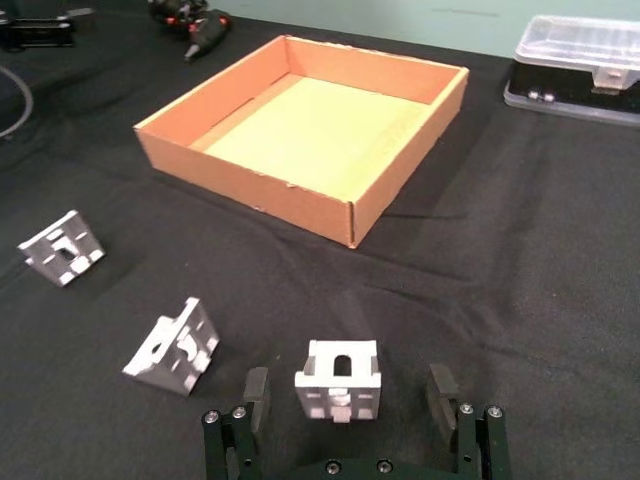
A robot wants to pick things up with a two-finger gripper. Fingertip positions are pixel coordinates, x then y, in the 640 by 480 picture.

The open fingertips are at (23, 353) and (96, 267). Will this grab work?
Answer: No

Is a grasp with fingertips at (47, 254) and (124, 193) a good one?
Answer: No

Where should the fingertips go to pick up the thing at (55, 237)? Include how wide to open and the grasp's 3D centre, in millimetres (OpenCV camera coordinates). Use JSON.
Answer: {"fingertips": [[26, 299], [118, 229]], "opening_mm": 68, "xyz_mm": [-158, 14, 254]}

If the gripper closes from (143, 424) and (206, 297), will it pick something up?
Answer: Yes

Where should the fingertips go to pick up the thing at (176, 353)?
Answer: [[136, 340], [220, 367]]

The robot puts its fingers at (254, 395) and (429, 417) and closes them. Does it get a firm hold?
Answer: Yes

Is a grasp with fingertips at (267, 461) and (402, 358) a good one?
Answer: Yes

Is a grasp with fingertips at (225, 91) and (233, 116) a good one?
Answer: No

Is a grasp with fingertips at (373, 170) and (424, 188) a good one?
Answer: Yes

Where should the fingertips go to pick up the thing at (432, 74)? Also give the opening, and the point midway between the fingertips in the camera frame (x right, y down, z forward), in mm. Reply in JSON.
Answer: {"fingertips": [[370, 169], [407, 219]], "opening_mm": 59, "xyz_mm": [49, -34, 283]}

